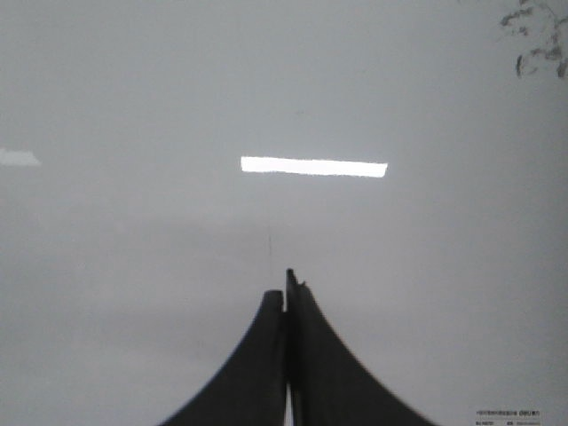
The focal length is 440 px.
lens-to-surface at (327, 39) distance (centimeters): 32
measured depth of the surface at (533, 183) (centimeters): 31
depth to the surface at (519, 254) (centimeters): 31
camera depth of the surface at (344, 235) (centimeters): 31
